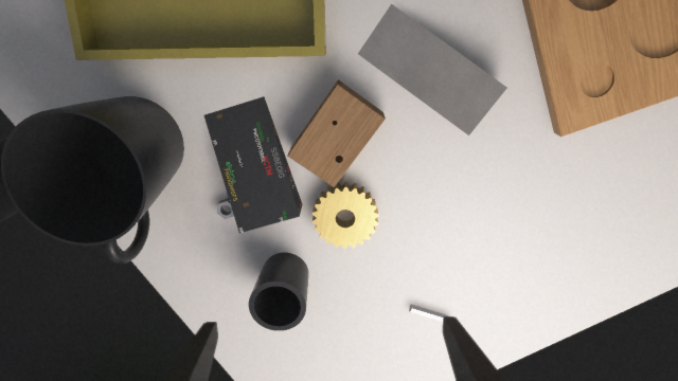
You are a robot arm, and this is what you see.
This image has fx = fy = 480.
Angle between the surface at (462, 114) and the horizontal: 14 deg
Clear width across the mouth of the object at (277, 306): 4.1 centimetres
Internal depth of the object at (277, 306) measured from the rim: 5.4 centimetres
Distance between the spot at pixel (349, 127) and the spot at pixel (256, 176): 9.3 centimetres
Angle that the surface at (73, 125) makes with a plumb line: 5 deg
